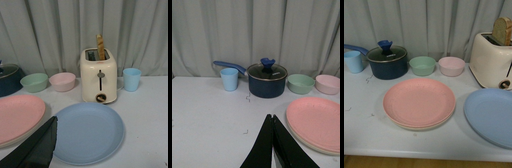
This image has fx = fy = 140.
Operator: If the gripper were to line up with the blue plate at (87, 131), would it shift left or right?
Robot: left
Operator: From the end effector's own viewpoint, up or down to point at the blue plate at (87, 131)?
Robot: down
